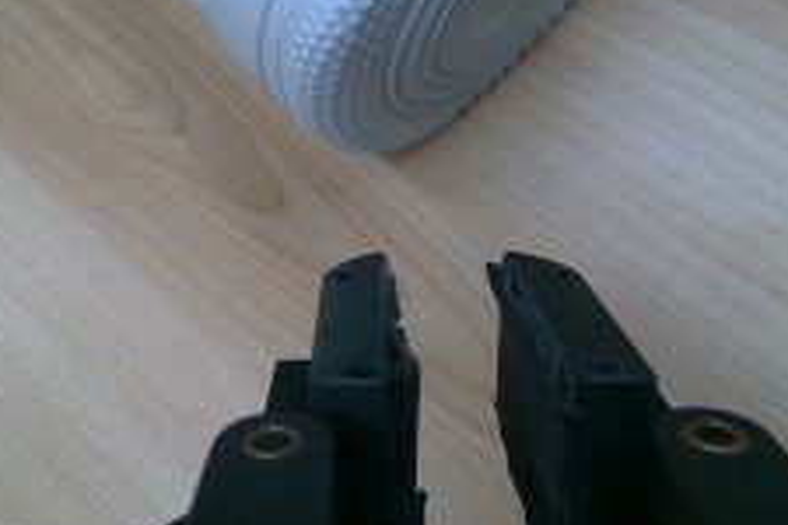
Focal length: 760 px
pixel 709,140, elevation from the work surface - 0.0 cm
